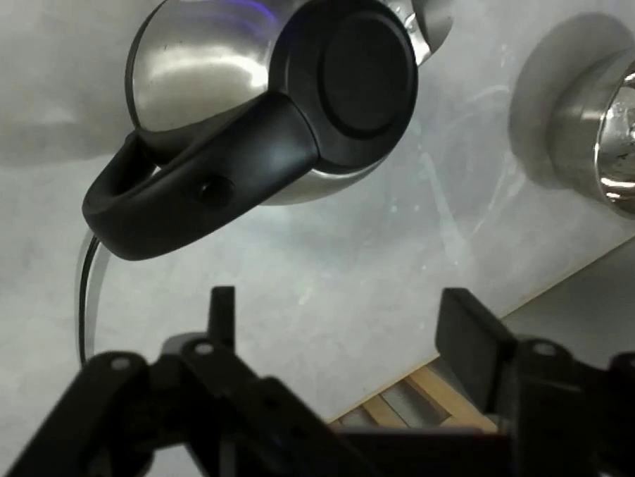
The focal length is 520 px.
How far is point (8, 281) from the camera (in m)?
0.441
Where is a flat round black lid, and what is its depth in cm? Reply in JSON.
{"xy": [346, 84], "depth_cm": 24.8}
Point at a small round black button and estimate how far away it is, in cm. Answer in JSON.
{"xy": [214, 190], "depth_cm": 23.6}
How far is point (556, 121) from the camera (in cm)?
56.1
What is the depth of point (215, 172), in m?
0.234
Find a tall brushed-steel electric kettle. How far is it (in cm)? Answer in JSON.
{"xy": [198, 78], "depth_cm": 27.9}
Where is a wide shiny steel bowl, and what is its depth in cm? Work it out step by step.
Location: (579, 127)
Endpoints: (622, 51), (622, 215)
Apparent span = 215 − 51 = 164 px
Real span ≈ 16.3 cm
Distance from the camera = focal length × real span / apparent span = 520 × 16.3 / 164 = 51.7 cm
